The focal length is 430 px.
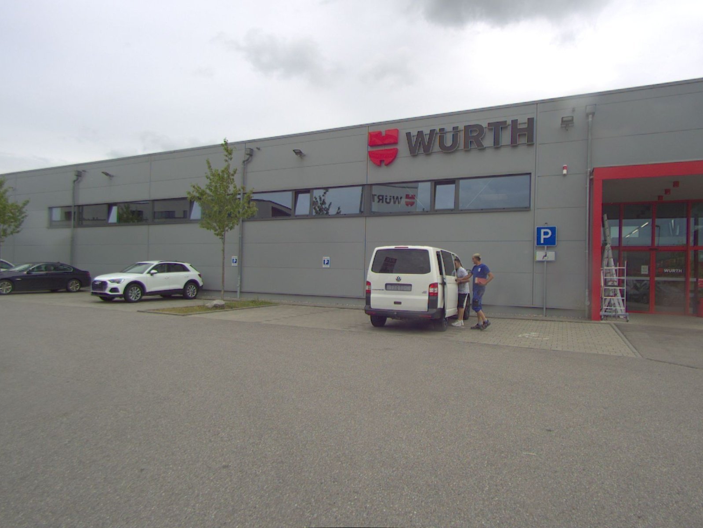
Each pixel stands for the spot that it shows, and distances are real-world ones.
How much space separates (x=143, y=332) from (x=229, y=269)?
10.7 metres

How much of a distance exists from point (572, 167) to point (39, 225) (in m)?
28.2

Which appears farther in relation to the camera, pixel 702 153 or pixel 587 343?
pixel 702 153

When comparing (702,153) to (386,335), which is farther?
(702,153)

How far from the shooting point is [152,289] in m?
17.2

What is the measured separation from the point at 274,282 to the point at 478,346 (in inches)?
465

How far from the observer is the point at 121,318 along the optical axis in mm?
10851

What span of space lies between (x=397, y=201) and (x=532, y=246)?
4212 cm

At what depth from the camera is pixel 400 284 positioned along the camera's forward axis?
1011 cm

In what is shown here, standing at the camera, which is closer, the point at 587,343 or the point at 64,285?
the point at 587,343

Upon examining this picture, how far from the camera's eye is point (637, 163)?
12196 mm

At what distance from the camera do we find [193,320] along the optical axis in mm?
10832

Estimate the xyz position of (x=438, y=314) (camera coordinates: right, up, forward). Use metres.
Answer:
(2.04, -1.15, 10.13)

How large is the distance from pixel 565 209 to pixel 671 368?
315 inches

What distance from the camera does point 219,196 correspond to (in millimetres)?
15085

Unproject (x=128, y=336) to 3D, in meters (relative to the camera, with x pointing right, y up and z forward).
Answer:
(-4.41, -1.38, 8.59)

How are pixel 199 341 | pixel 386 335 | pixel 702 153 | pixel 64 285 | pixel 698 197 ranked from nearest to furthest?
1. pixel 199 341
2. pixel 386 335
3. pixel 702 153
4. pixel 698 197
5. pixel 64 285

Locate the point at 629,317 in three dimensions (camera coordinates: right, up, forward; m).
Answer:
(8.04, -1.49, 12.45)

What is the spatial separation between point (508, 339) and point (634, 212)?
1441 cm

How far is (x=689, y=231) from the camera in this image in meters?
18.4

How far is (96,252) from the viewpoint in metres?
23.3

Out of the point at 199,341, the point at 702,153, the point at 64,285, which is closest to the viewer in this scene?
the point at 199,341

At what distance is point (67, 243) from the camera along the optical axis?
965 inches
